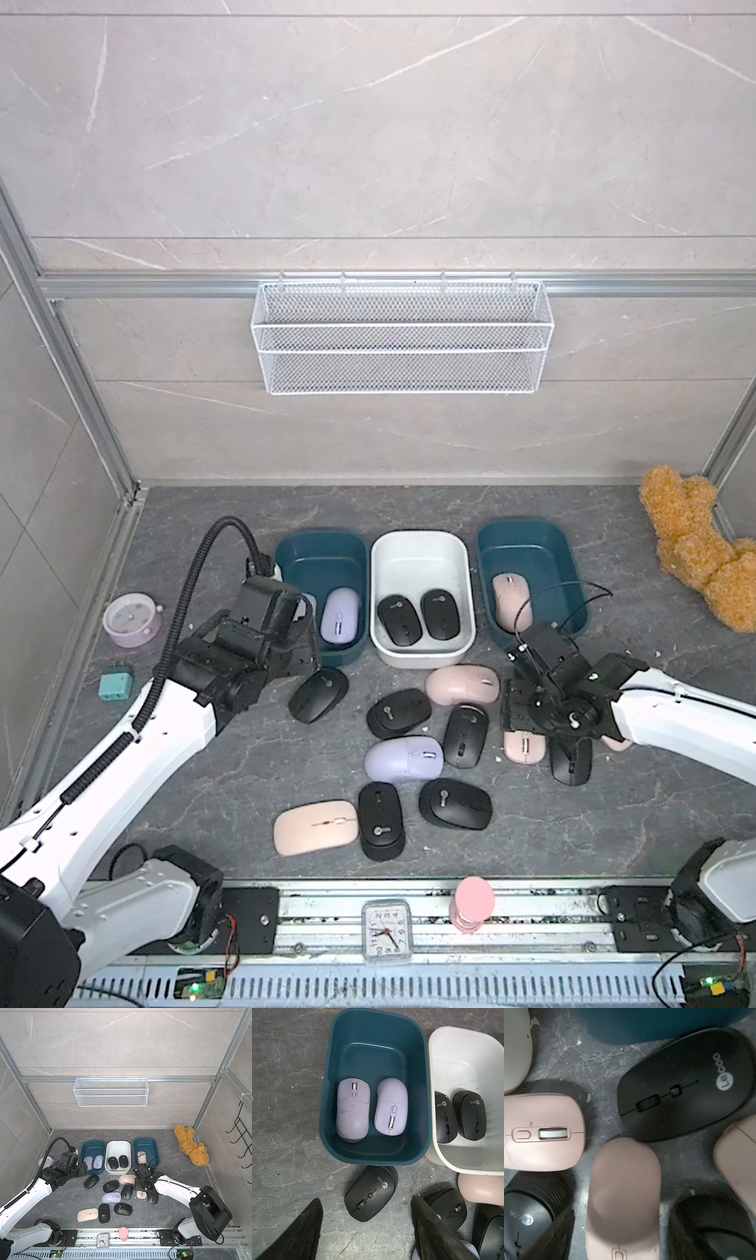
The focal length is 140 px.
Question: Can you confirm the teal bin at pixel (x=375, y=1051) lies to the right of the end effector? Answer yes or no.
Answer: yes

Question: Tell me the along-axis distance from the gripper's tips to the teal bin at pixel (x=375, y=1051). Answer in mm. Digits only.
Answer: 274

